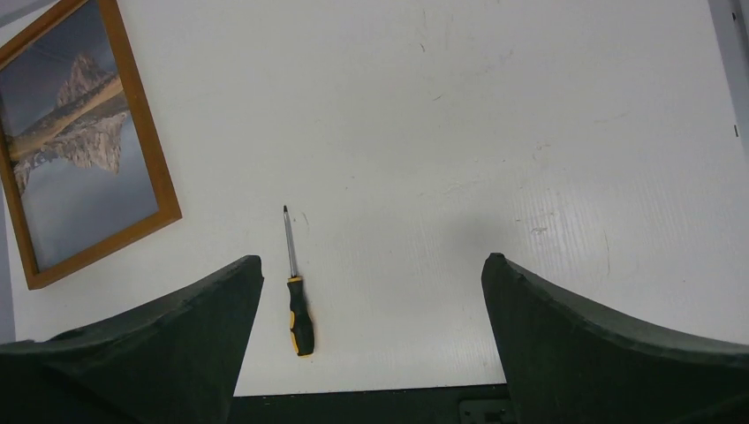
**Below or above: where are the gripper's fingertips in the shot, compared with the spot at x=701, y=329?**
In the shot, the gripper's fingertips are above the spot at x=701, y=329.

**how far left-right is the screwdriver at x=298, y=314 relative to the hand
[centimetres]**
Approximately 9.1 cm left.

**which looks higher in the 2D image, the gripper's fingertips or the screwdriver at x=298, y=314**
The gripper's fingertips are higher in the 2D image.

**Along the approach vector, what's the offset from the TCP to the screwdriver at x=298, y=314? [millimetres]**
Approximately 128 mm.

